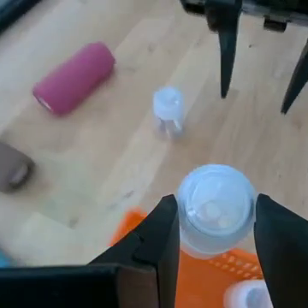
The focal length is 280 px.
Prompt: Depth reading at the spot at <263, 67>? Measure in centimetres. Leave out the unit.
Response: 39.0

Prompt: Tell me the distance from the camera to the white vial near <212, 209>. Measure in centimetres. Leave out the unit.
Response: 10.5

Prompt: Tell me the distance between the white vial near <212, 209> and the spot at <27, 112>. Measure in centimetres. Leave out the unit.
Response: 32.7

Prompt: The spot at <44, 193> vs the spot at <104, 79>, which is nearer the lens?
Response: spot at <44, 193>

